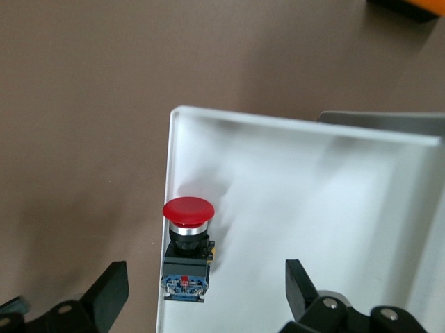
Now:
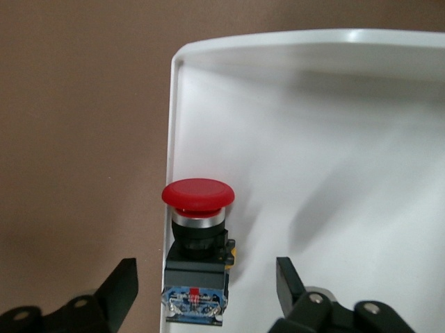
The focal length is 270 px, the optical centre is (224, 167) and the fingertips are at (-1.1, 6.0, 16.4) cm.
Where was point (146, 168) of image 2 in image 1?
[142, 175]
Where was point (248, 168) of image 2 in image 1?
[225, 190]
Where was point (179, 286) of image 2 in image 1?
[173, 275]
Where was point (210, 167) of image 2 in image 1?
[197, 188]
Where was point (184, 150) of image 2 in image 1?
[179, 176]
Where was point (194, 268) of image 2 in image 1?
[185, 262]
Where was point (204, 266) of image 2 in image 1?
[192, 261]
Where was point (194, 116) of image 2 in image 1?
[186, 152]
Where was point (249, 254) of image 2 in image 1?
[225, 251]
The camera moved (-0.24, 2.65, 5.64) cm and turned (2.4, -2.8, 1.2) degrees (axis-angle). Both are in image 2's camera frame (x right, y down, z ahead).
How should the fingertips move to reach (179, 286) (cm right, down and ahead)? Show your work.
Match in image 1: (173, 275)
Lens distortion: small
Corrected for the turn = (173, 275) rotated by (-2.4, 2.8, -1.2) degrees = (188, 288)
Disparity in x = 188 − 179 = 9 px, too small to triangulate
Depth ≈ 14.5 cm
Right of the camera = (x − centre x) × depth / focal length = (179 − 224) × 14.5 / 270 = -2.4 cm
Down from the camera = (y − centre y) × depth / focal length = (286 − 167) × 14.5 / 270 = 6.4 cm
From the fingertips = (right, down, depth) − fingertips = (-2.4, 6.4, 14.5) − (-1.1, 6.0, 16.4) = (-1.3, 0.4, -1.9) cm
Would closing now pinch that exact spot? yes
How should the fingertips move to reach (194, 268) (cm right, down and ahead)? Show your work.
Match in image 1: (185, 262)
Lens distortion: small
Corrected for the turn = (185, 262) rotated by (-2.4, 2.8, -1.2) degrees = (200, 275)
Disparity in y = 275 − 268 = 7 px, too small to triangulate
Depth ≈ 14.5 cm
Right of the camera = (x − centre x) × depth / focal length = (194 − 224) × 14.5 / 270 = -1.6 cm
Down from the camera = (y − centre y) × depth / focal length = (268 − 167) × 14.5 / 270 = 5.4 cm
From the fingertips = (right, down, depth) − fingertips = (-1.6, 5.4, 14.5) − (-1.1, 6.0, 16.4) = (-0.5, -0.6, -1.9) cm
Would closing now pinch that exact spot? yes
